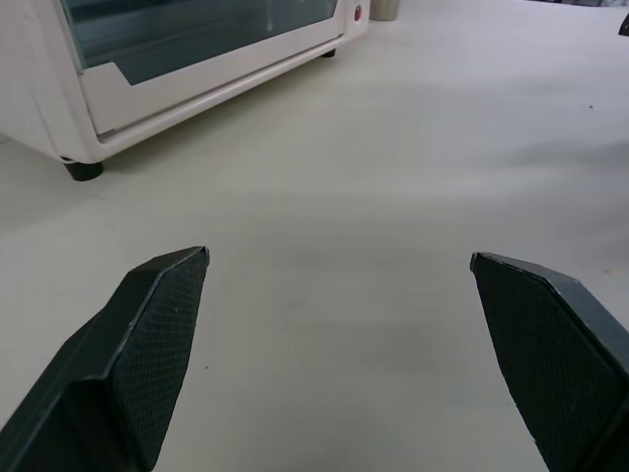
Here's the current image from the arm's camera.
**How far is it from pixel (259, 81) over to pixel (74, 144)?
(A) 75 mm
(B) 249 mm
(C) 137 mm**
(C) 137 mm

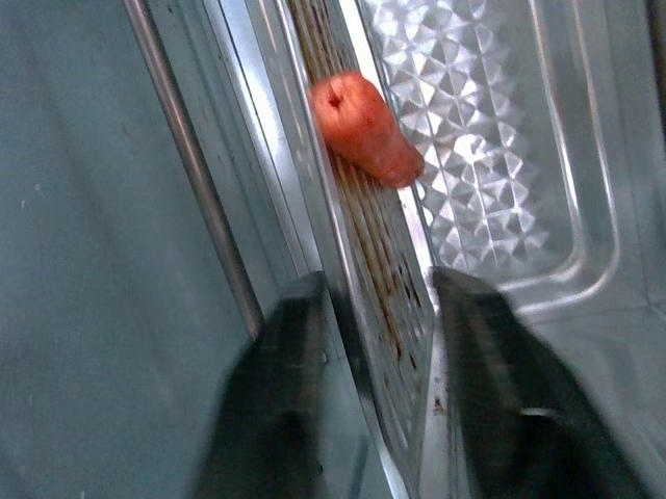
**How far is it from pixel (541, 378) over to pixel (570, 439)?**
9 mm

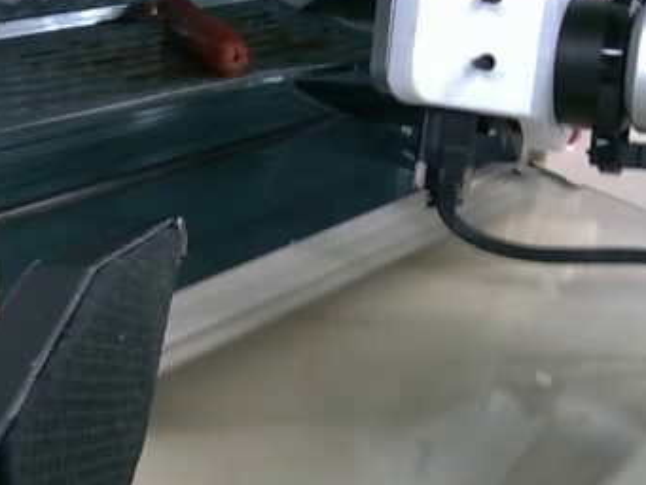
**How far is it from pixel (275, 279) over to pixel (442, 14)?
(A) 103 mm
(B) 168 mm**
(A) 103 mm

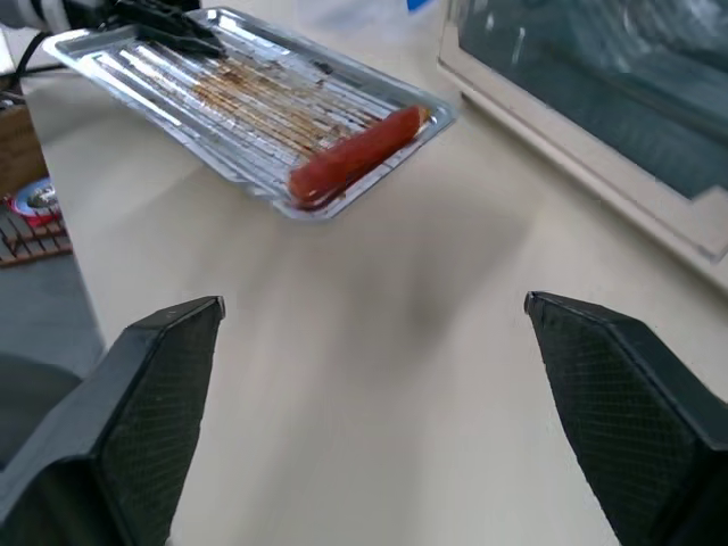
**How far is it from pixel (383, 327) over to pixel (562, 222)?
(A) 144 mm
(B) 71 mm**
(A) 144 mm

